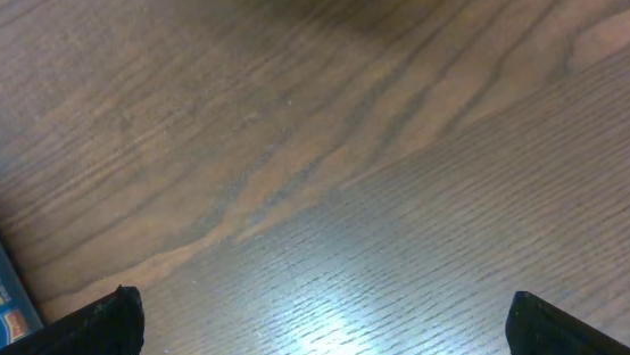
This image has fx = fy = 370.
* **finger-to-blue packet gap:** 25.8 cm.
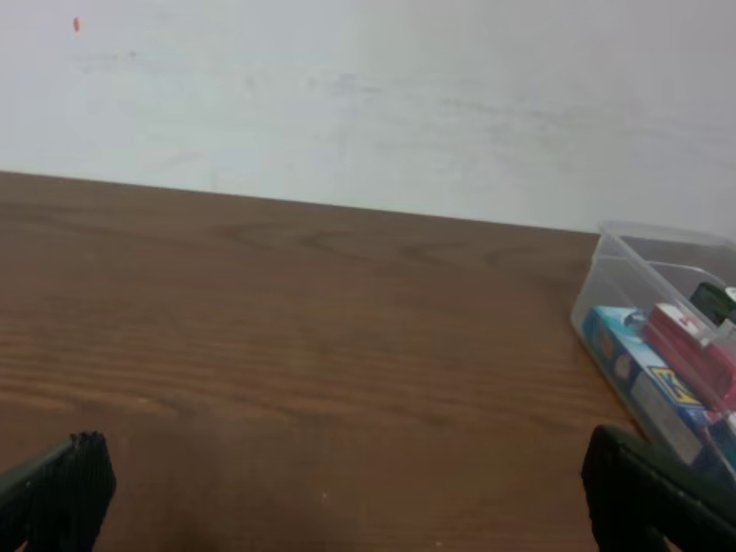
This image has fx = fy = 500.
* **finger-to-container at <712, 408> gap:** 32.3 cm.
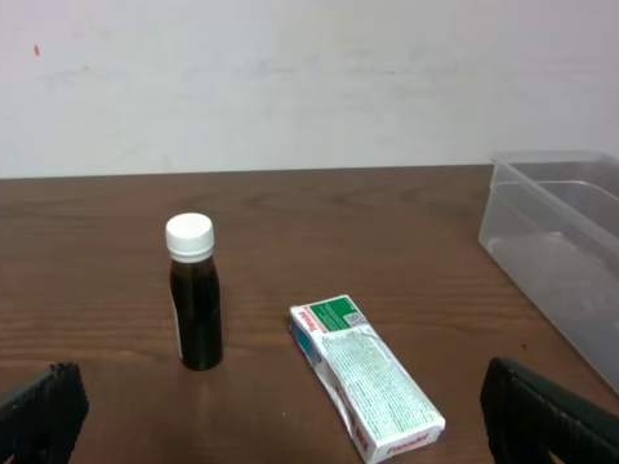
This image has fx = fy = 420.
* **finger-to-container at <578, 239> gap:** 32.0 cm.
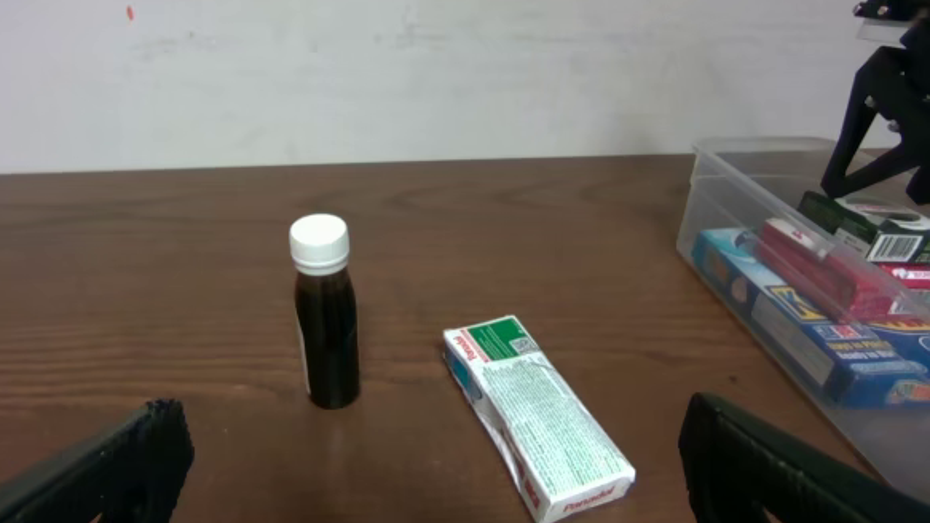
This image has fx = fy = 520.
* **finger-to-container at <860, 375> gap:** 30.1 cm.
